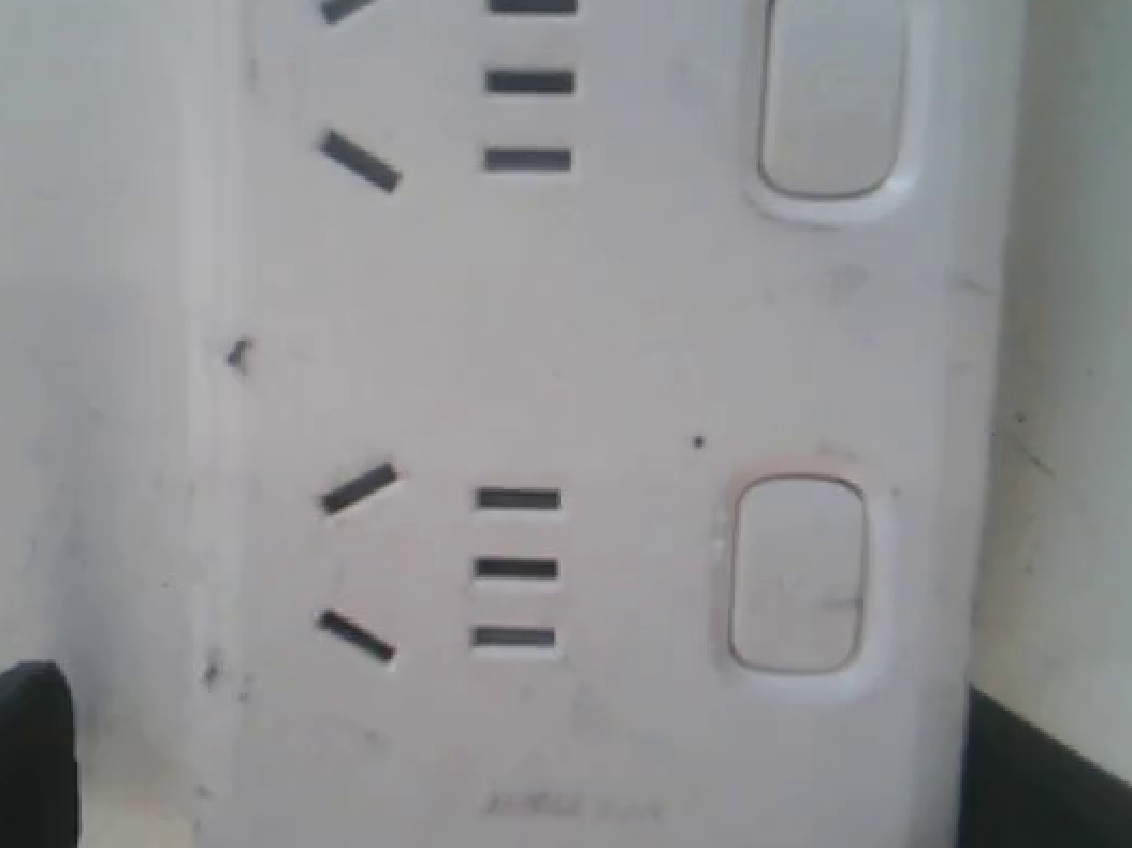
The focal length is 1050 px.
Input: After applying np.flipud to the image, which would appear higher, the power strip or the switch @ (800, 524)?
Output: The switch
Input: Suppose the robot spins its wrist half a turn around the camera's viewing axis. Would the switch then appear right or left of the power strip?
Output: Left
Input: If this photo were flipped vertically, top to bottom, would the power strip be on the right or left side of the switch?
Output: Left
